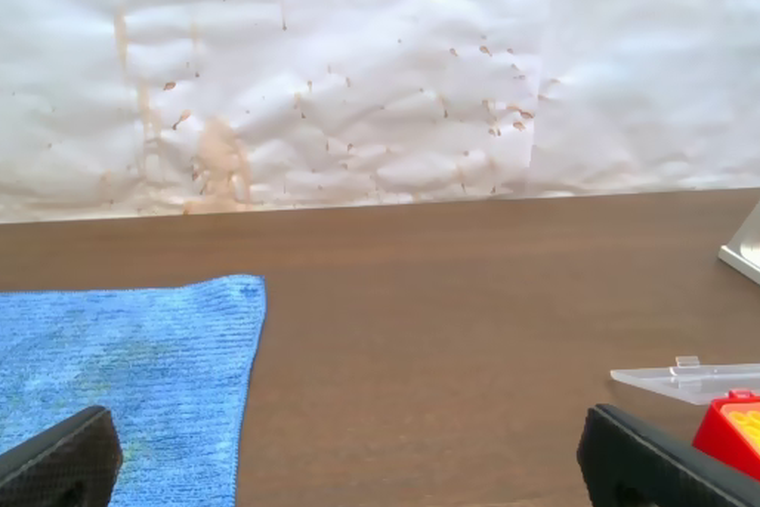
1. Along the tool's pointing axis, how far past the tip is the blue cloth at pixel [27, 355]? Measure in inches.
About 8.9 inches.
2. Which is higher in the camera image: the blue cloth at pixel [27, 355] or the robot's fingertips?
The blue cloth at pixel [27, 355] is higher in the camera image.
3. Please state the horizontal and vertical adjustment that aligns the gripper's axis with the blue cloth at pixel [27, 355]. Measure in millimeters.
Shift 270 millimeters left and 170 millimeters down.
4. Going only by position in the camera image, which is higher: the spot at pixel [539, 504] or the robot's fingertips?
In the camera image, the robot's fingertips appear higher than the spot at pixel [539, 504].
